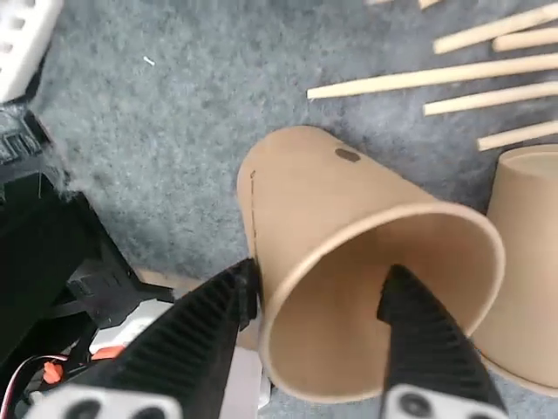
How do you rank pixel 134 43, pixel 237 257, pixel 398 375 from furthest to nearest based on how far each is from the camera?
pixel 237 257 > pixel 134 43 > pixel 398 375

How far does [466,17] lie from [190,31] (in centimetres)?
10.9

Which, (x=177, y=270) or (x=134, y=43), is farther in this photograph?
(x=177, y=270)

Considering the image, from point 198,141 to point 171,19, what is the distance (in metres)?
0.05

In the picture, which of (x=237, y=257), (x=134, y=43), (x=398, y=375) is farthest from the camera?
(x=237, y=257)

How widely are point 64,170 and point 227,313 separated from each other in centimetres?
12.9

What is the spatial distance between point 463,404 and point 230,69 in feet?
0.47

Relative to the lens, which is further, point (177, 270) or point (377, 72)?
point (177, 270)

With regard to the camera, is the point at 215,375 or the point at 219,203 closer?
the point at 215,375

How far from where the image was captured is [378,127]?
177 millimetres

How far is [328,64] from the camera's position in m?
0.16

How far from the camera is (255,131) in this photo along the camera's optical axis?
0.586ft

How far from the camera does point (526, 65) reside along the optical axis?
0.16 m

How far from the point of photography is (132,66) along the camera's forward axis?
6.55 inches

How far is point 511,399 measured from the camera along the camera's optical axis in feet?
0.88

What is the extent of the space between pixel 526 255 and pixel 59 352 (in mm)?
242

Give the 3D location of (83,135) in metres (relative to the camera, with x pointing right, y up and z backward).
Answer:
(-0.087, 0.032, -0.182)

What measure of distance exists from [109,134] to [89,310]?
0.11 m

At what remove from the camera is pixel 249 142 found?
0.18 meters

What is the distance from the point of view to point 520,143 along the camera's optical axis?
17.5 centimetres

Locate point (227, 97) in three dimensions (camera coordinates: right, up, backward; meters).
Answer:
(-0.020, 0.047, -0.171)

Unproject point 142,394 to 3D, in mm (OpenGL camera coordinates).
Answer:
(-25, -36, -75)

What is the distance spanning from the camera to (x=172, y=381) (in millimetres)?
83
